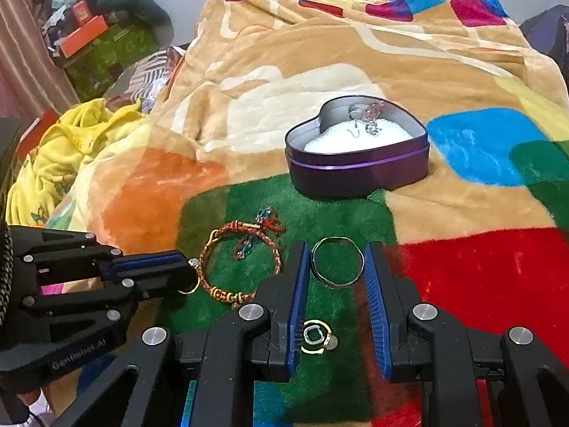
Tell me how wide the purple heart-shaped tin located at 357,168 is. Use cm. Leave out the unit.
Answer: 10.0
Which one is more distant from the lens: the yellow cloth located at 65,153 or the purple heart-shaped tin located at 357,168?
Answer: yellow cloth
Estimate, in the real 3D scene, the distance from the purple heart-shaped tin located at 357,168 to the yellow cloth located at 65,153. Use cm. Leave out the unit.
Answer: 68.4
